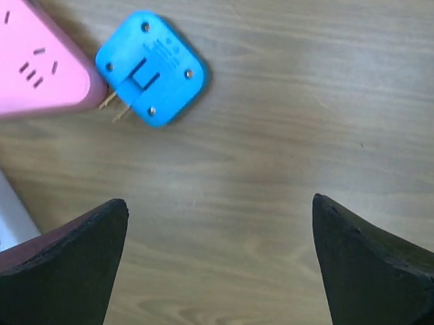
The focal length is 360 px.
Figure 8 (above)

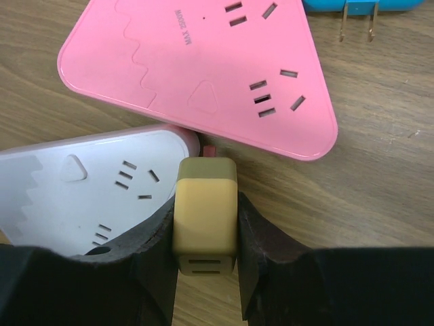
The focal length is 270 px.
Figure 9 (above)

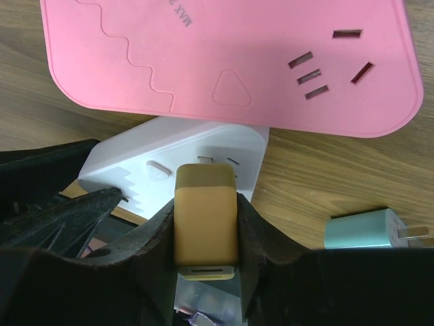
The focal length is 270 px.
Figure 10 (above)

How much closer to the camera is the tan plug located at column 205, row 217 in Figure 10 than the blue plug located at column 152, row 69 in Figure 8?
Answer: 12.4 centimeters
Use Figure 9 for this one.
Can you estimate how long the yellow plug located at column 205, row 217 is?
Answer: ~5.2 centimeters
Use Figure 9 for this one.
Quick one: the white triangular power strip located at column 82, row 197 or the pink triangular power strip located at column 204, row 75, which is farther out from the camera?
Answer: the white triangular power strip
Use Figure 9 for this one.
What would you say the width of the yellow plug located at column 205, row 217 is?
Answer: ~2.6 centimeters
